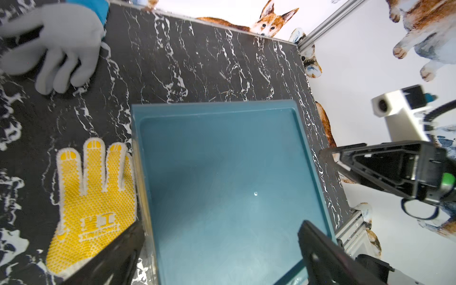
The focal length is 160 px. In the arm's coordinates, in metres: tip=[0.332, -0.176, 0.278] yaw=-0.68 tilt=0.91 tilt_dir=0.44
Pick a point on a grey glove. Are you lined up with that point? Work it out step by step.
Grey glove: at (72, 34)
Where the gripper would land if lowered straight down: (200, 221)
Error right in the picture: about -0.183 m
Error up in the picture: about 0.274 m
Picture right, in the arm's axes = (cos(yaw), sin(yaw)) = (cos(-0.68), sin(-0.68)) = (0.778, -0.629)
Picture up, in the arm's axes = (-sin(yaw), cos(yaw)) = (0.629, 0.778)
Move = error right * picture right + error up * picture up = -0.183 * (0.778, -0.629) + 0.274 * (0.629, 0.778) = (0.030, 0.328) m
New position = tip + move = (0.332, -0.176) + (0.030, 0.328) = (0.362, 0.152) m
Distance to move = sqrt(0.030^2 + 0.328^2) = 0.329 m
Lined up (within 0.02 m)? 0.329 >= 0.02, so no
